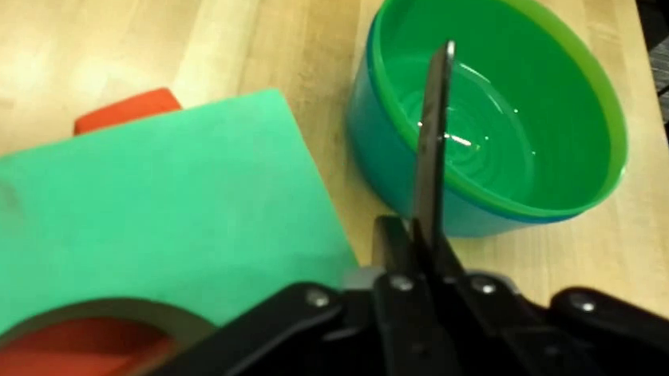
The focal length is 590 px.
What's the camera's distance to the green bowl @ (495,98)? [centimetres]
30.4 centimetres
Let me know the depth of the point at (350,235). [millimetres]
258 millimetres
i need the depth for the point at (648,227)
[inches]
13.0 inches
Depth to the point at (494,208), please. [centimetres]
22.1 centimetres
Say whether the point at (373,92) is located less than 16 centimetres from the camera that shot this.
Nope
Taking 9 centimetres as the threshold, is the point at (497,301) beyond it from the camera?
Yep
